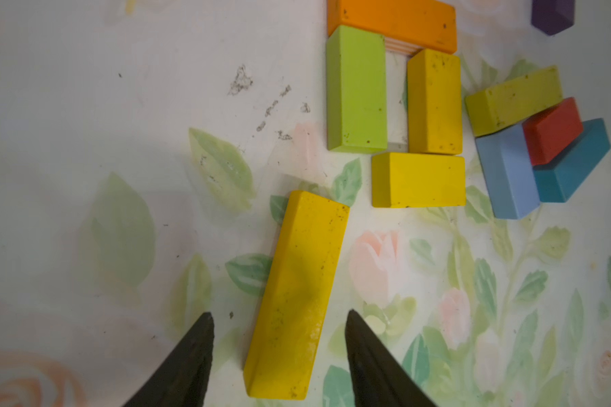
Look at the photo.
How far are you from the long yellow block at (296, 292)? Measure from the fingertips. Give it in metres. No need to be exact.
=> 0.02
